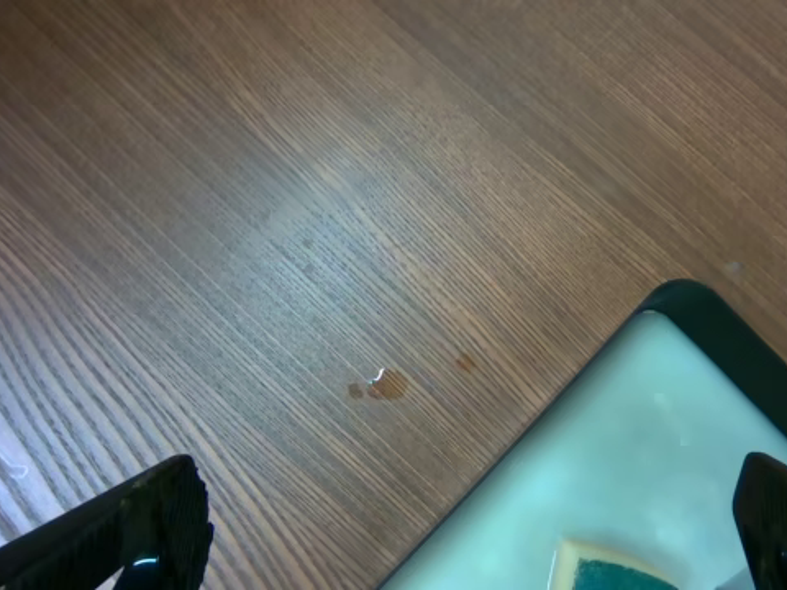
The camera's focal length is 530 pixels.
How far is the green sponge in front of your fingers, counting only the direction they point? approx. 3.6 in
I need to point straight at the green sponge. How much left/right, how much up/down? right: 2.2 in, down: 5.6 in
